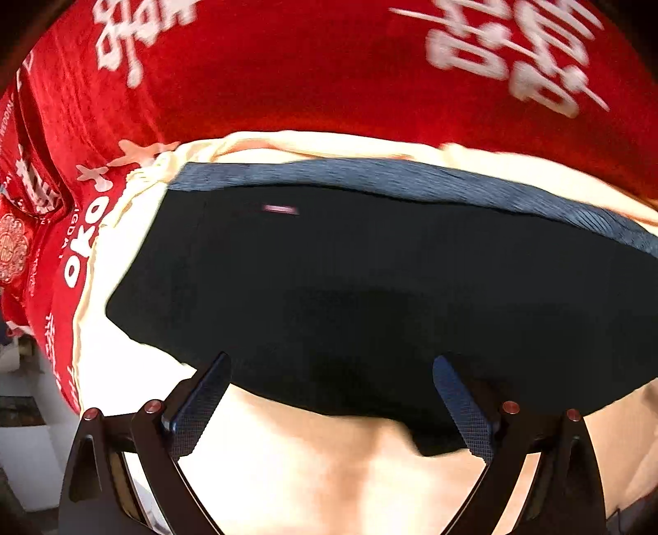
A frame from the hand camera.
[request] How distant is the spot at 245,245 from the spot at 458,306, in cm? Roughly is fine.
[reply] 16 cm
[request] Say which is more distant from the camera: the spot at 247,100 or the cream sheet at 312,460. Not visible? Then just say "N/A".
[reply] The spot at 247,100
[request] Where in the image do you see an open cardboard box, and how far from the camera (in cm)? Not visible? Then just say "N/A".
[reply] N/A
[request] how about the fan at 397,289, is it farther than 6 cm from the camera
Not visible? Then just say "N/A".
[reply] N/A
